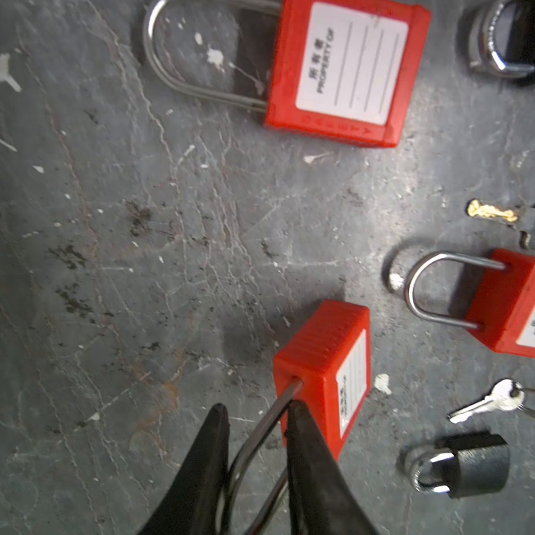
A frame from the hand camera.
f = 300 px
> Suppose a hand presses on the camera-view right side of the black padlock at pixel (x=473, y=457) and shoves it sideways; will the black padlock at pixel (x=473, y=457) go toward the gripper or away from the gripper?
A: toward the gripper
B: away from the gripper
A: toward the gripper
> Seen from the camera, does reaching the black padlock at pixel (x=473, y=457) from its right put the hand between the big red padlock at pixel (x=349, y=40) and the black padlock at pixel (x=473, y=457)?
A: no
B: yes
A: no
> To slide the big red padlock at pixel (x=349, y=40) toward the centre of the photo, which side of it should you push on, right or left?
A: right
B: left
A: right
